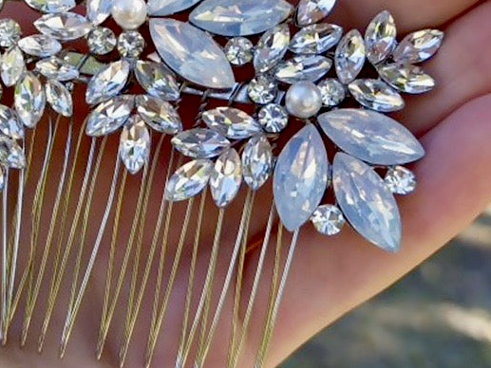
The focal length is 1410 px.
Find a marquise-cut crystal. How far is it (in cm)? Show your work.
Position in the image: (300, 177)
Endpoints: (290, 230), (311, 124)
Size in pixels = √((311 − 290)² + (230 − 124)²) = 108 px
Actual size ≈ 1.6 cm
Distance = focal length × actual size / size in pixels = 1410 × 1.6 / 108 = 20.9 cm
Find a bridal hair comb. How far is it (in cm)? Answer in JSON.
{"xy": [156, 129], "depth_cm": 21.1}
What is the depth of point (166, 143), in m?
0.218
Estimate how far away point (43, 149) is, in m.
0.221
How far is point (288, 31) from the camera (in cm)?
20.9
